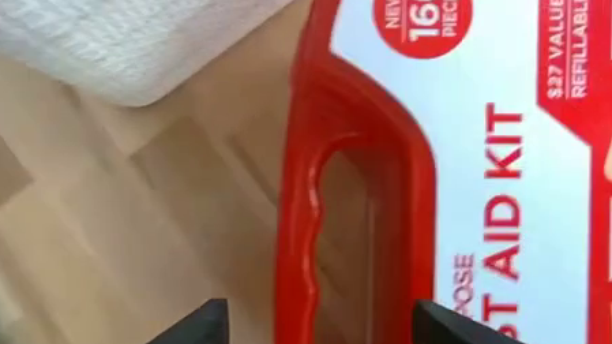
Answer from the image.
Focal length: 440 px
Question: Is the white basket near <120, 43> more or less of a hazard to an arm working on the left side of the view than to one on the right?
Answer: More.

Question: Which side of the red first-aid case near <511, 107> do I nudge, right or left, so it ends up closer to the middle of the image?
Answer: Right.

